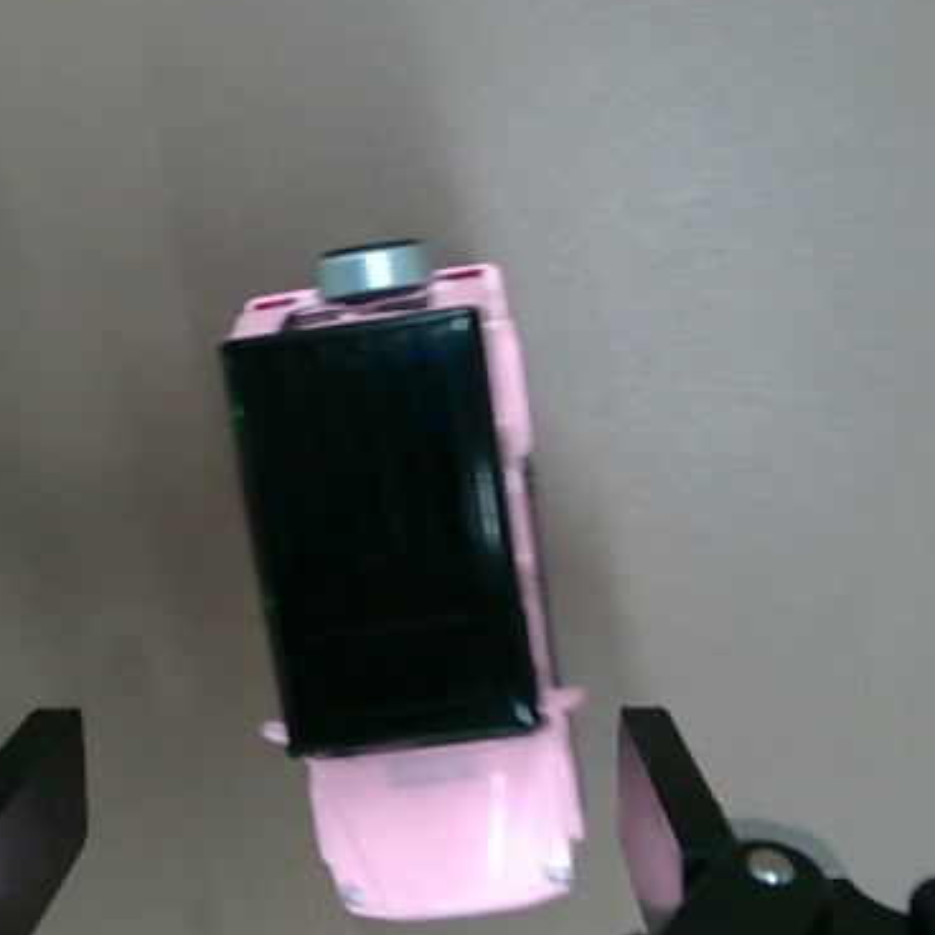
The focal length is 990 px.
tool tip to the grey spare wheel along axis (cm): 1.1
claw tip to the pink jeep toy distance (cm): 2.3
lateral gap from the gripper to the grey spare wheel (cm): 0.3 right
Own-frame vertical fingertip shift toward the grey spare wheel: up
